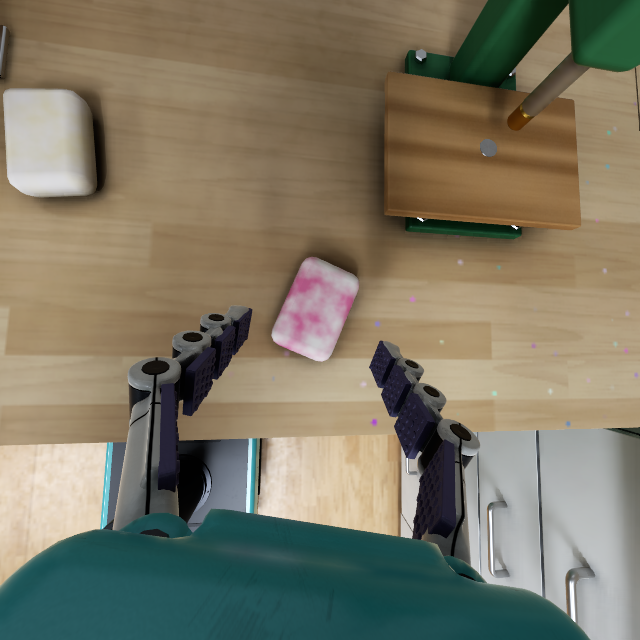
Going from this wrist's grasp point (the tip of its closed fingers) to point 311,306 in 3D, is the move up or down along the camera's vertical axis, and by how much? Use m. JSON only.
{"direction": "up", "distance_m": 0.030}

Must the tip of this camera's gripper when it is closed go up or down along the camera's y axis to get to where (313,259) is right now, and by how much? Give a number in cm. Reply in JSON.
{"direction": "up", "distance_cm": 7.3}

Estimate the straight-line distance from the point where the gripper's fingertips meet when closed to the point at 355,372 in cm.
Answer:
10.4

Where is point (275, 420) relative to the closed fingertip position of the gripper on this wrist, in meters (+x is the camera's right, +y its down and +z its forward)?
(-0.038, 0.078, 0.077)

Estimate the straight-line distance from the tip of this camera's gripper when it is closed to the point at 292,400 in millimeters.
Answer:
103

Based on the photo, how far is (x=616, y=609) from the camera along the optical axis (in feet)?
1.109

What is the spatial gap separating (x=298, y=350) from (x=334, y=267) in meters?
0.083

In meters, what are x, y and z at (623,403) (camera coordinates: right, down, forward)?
(0.349, 0.096, 0.272)

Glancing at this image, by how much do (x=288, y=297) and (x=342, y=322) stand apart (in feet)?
0.178

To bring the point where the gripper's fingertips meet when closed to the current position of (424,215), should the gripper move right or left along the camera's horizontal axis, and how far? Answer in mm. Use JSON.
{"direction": "right", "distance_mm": 100}

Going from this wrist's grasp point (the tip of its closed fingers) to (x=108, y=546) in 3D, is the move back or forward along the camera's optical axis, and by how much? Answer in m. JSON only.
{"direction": "back", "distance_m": 0.118}

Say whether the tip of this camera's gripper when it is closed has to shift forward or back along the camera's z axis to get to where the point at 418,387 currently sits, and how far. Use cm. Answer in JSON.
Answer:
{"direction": "back", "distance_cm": 3.4}

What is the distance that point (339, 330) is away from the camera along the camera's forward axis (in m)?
0.217

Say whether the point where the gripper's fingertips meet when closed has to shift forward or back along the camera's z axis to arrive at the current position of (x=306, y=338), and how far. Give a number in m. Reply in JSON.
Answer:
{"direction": "forward", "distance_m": 0.061}

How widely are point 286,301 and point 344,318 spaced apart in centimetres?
5.5

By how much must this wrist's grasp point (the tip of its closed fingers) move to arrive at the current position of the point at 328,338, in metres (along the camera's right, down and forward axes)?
(0.012, -0.001, 0.063)

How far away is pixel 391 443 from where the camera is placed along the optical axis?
3.630 ft

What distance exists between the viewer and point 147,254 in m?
0.222

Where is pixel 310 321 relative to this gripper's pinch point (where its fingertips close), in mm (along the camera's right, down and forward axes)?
(-4, -16, 62)

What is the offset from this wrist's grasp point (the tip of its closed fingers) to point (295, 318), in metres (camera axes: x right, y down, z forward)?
(-0.018, -0.019, 0.061)
